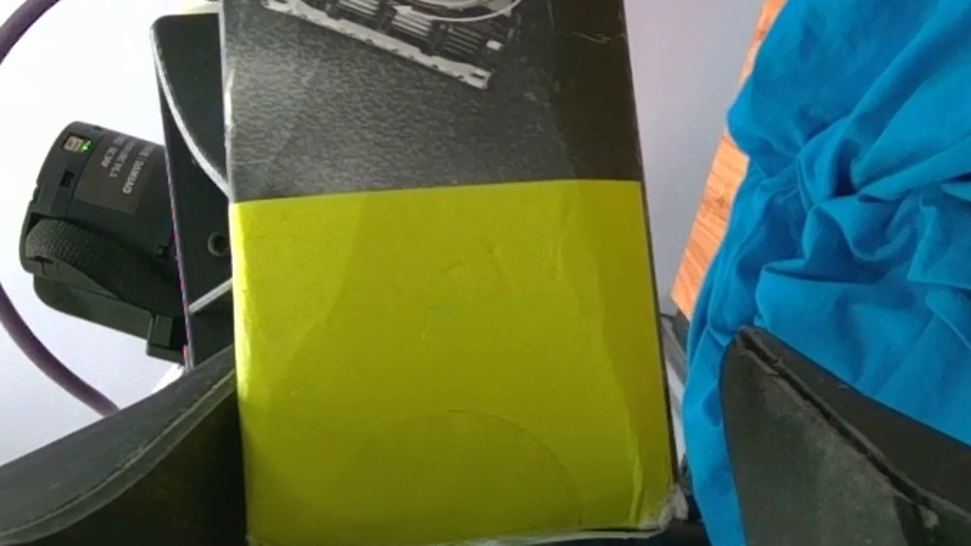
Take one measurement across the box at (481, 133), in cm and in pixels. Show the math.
Real size ~ 5.1 cm
Edge pixels: (227, 154), (634, 122)
Size in the image = sqrt((634 - 227)**2 + (154 - 122)**2) = 408 px
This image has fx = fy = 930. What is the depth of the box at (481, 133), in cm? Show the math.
Depth = focal length * real size / size in the image = 930 * 5.1 / 408 = 11.6 cm
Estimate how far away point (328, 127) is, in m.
0.114
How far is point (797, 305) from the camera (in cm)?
40.9
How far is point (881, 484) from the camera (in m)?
0.086
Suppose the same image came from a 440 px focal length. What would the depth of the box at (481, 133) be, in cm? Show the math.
Depth = focal length * real size / size in the image = 440 * 5.1 / 408 = 5.5 cm
